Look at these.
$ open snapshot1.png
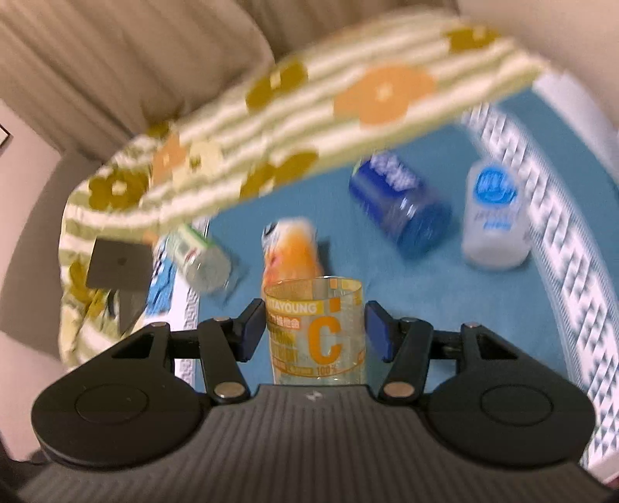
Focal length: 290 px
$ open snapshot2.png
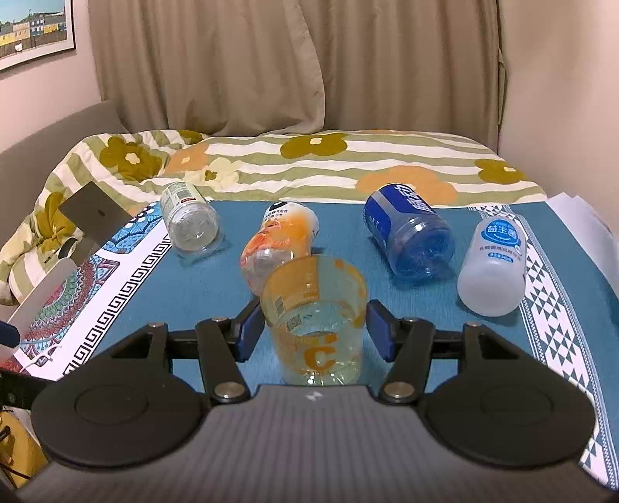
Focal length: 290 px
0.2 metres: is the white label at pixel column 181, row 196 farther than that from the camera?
yes
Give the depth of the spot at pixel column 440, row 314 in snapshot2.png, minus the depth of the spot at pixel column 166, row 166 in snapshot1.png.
-0.867 metres
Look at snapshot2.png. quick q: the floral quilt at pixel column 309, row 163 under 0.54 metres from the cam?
no
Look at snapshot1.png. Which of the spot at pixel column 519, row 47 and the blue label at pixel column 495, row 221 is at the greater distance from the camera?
the spot at pixel column 519, row 47
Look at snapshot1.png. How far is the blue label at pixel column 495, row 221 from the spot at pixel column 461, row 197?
around 0.091 metres
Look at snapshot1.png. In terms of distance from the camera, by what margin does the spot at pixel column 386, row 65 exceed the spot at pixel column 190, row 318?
around 0.380 metres
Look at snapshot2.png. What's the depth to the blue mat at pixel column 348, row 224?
around 0.344 metres
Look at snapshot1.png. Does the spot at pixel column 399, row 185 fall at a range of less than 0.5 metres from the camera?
yes
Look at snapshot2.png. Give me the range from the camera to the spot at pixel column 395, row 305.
around 0.236 metres
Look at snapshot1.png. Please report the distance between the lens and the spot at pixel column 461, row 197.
around 0.267 metres
